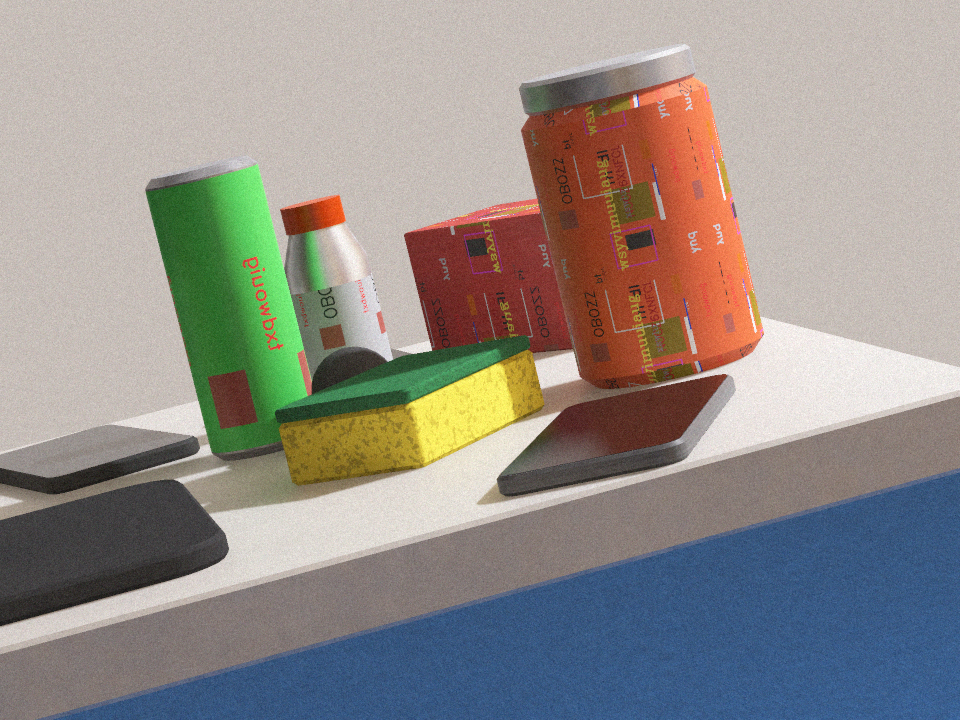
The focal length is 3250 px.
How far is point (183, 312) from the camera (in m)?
1.488
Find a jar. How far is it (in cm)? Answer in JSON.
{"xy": [639, 218], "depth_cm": 139.9}
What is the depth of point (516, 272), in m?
1.618
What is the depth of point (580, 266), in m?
1.415
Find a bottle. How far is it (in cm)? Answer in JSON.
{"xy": [330, 282], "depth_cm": 157.0}
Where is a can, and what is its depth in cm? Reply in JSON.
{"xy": [230, 302], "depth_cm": 147.7}
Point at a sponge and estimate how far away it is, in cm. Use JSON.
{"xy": [409, 411], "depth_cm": 132.9}
